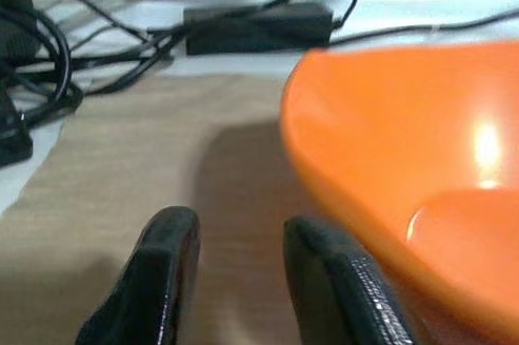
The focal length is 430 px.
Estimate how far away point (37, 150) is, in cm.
24.9
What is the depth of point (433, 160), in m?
0.20
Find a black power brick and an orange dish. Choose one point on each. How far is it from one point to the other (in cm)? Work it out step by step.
Black power brick: at (296, 26), depth ~ 38.0 cm
Orange dish: at (451, 145), depth ~ 20.5 cm
Offset in the image plane ~ 13.4 cm
Depth offset = 38.0 - 20.5 = 17.5 cm
Straight-line distance = sqrt(offset in the image plane**2 + depth offset**2) = sqrt(13.4**2 + 17.5**2) = 22.0 cm
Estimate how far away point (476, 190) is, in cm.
19.7
